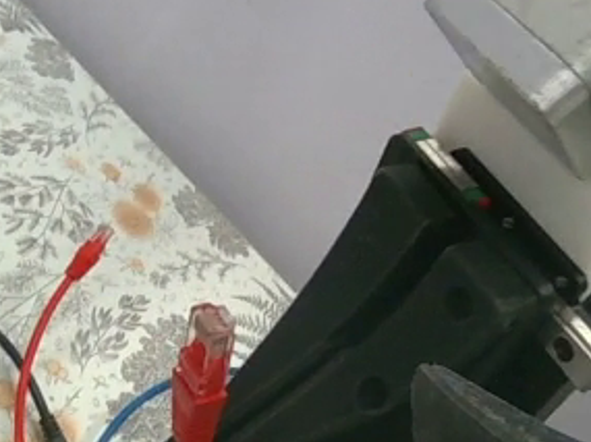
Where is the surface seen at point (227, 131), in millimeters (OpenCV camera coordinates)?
(-68, -87, 806)

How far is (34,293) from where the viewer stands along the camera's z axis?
556 millimetres

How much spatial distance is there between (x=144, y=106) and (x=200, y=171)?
88mm

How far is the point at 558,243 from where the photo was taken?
20.1 centimetres

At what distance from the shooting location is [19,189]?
61.9 centimetres

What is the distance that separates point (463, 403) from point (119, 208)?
0.591m

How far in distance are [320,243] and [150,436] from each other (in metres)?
0.318

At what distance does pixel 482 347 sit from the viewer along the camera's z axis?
190mm

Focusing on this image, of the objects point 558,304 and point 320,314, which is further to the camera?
point 320,314

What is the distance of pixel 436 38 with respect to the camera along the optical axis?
0.717 meters

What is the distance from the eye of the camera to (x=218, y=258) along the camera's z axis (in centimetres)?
73.4

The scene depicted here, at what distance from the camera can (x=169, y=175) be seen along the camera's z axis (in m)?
0.770

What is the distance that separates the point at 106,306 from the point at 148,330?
38 mm

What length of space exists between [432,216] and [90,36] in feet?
2.313

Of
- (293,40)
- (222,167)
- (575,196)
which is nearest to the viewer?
(575,196)

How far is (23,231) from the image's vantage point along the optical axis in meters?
0.592

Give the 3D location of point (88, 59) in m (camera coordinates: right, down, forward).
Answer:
(-0.216, -0.168, 0.843)

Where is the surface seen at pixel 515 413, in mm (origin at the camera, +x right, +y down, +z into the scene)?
(31, 27, 117)

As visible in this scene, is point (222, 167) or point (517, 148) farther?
point (222, 167)

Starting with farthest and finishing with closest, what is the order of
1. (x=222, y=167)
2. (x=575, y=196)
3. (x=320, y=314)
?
(x=222, y=167) → (x=320, y=314) → (x=575, y=196)

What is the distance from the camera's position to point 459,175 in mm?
214

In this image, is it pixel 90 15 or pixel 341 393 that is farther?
pixel 90 15
